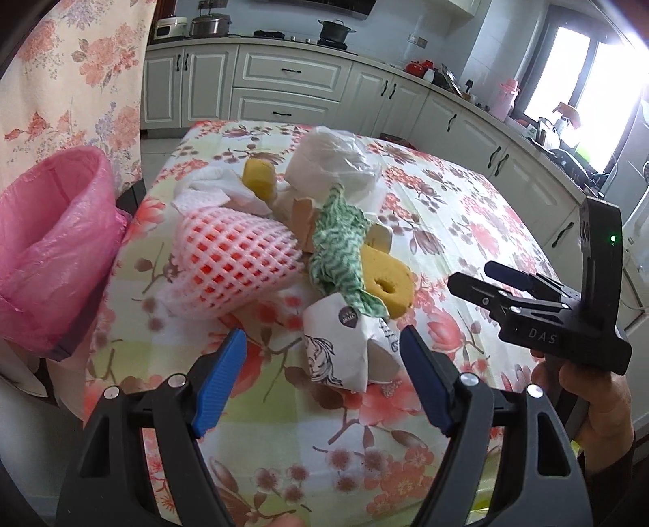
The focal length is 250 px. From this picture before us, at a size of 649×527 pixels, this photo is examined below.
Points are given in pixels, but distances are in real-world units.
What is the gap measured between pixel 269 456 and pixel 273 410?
0.036m

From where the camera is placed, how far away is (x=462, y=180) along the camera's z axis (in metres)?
0.532

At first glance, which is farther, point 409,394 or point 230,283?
point 409,394

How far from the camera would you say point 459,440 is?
47mm

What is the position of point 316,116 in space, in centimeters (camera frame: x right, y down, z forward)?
(-4.4, -104.8, 151.3)

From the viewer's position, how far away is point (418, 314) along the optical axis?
0.238m

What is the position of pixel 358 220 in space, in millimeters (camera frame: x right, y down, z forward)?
(28, -37, 196)

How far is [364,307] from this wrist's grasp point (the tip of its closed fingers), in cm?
4.5

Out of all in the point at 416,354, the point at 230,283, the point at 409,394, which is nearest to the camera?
the point at 416,354

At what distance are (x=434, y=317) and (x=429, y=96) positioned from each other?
71.57 inches

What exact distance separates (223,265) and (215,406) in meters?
0.082

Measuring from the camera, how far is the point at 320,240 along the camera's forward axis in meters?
0.178

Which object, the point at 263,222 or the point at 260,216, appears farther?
the point at 260,216

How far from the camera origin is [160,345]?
0.160 meters

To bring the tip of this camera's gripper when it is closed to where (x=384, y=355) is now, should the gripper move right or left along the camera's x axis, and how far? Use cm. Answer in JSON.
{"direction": "right", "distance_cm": 4.3}

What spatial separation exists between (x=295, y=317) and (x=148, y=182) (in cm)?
148.0

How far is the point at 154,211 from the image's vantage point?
9.35 inches

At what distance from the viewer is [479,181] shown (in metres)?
0.584

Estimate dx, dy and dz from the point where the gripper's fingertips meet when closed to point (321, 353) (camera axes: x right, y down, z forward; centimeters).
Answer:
(-0.1, 2.1, 2.4)

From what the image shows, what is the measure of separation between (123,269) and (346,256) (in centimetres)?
21.0

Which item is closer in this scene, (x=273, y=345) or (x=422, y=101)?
(x=273, y=345)

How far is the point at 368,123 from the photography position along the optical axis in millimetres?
1573

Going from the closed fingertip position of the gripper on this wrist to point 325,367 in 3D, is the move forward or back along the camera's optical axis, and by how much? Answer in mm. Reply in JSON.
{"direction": "forward", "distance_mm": 20}

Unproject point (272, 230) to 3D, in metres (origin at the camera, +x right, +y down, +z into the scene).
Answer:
(-0.035, -0.026, 0.173)

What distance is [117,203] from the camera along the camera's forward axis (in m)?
0.465

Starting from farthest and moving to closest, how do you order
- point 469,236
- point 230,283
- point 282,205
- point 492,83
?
point 492,83, point 469,236, point 282,205, point 230,283

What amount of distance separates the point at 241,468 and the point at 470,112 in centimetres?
158.5
